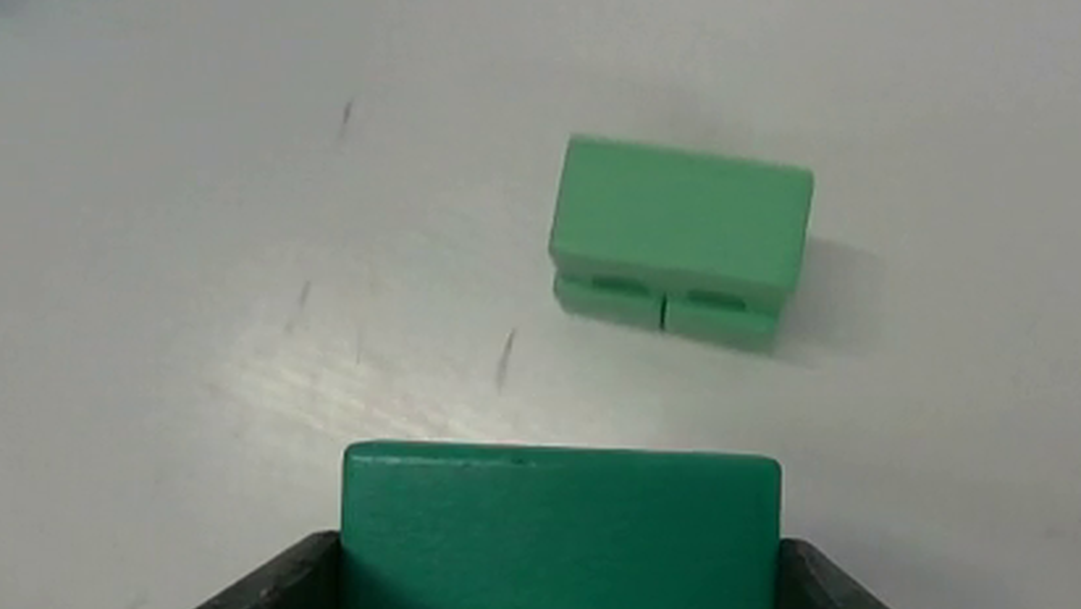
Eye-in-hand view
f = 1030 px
[request] Moving straight at a fixed speed, which of the lighter green block seen at (x=680, y=237) or the dark green block seen at (x=560, y=560) would take the camera fewer seconds to touch?
a) the dark green block
b) the lighter green block
[reply] a) the dark green block
[request] If this photo were flipped upside down, would the dark green block seen at (x=560, y=560) appear below the lighter green block seen at (x=680, y=237)?
a) no
b) yes
[reply] a) no
